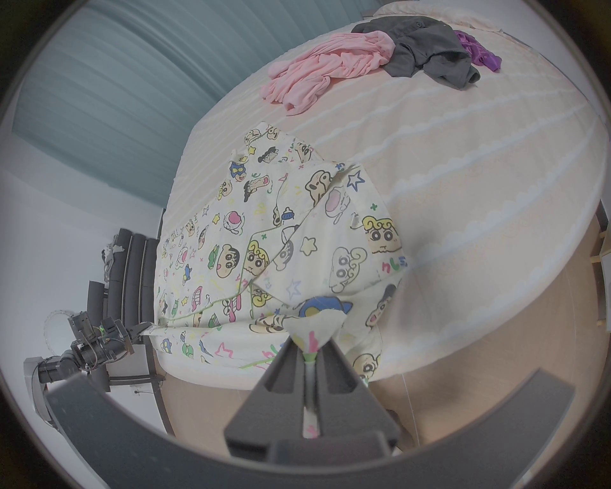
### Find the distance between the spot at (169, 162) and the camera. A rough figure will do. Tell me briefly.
Depth: 1.33 m.

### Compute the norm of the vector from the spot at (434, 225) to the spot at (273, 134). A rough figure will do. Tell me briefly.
Roughly 0.34 m.

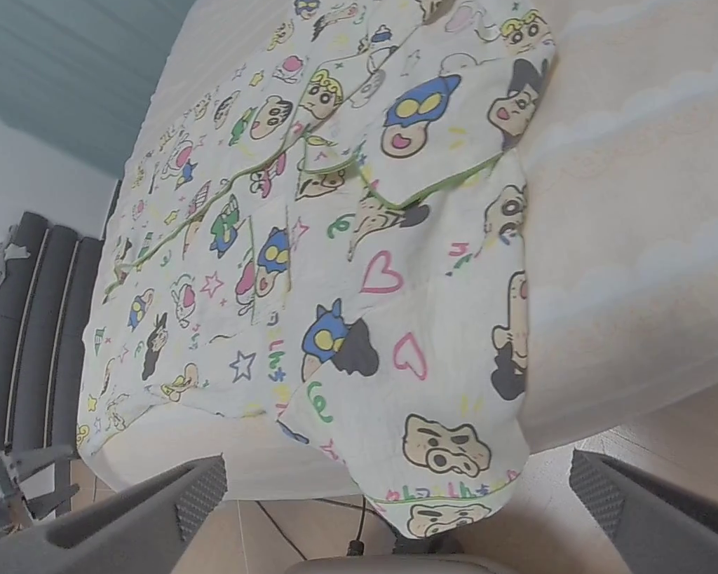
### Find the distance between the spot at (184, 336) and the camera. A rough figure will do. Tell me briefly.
Depth: 0.29 m.

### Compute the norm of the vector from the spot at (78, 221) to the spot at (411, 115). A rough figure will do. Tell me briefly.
Roughly 2.32 m.

